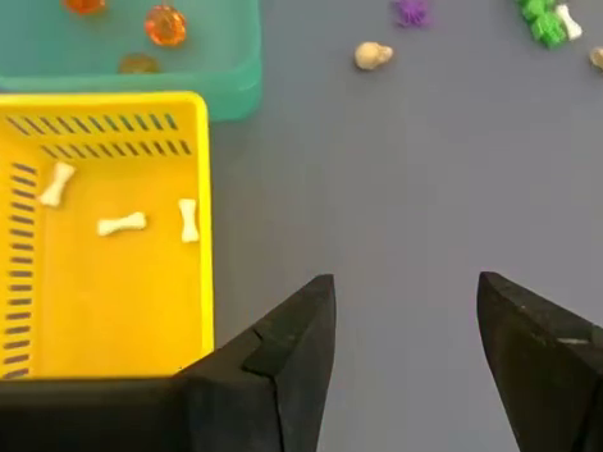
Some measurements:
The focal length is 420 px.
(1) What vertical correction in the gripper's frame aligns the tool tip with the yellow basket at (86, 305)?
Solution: down by 2.4 in
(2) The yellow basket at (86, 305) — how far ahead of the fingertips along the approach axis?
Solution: 3.9 in
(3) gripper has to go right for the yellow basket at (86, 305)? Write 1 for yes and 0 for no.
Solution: 0
